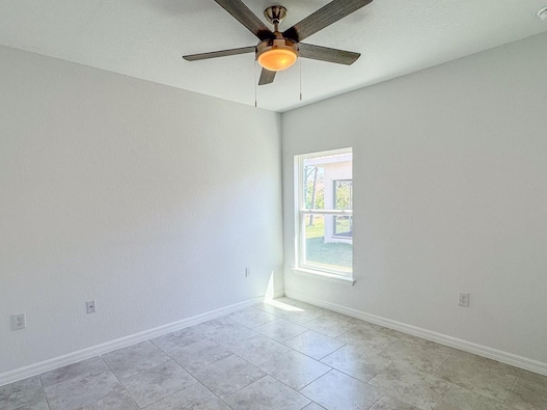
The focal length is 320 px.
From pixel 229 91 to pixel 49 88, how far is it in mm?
1584

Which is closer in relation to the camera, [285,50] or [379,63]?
[285,50]

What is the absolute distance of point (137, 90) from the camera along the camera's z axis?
2.88 m

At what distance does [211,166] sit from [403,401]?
8.77ft

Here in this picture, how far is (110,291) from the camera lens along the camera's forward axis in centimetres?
272

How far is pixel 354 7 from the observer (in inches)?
60.4

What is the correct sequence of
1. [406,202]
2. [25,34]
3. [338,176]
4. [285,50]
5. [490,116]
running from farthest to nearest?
[338,176] → [406,202] → [490,116] → [25,34] → [285,50]

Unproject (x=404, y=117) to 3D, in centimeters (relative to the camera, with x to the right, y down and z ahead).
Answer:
(122, -81, 304)

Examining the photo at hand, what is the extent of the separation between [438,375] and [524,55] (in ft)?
7.91

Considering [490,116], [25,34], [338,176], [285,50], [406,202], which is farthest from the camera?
[338,176]

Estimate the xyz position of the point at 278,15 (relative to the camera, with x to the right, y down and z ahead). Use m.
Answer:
(0.03, -1.12, 1.92)

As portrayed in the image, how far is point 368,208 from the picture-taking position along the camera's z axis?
3320mm

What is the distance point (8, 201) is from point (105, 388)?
1521mm

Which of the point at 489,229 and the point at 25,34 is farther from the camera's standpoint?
the point at 489,229

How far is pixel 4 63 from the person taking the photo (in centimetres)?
225

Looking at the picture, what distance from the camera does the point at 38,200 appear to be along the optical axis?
93.5 inches

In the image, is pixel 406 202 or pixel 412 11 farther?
pixel 406 202

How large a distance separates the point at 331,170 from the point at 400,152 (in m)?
0.91

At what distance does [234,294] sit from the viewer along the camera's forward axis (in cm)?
364

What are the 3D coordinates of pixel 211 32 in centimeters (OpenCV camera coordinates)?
(-43, -117, 218)

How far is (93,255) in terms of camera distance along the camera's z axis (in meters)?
2.63

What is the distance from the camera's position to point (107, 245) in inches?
107

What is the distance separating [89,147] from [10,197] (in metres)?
0.68
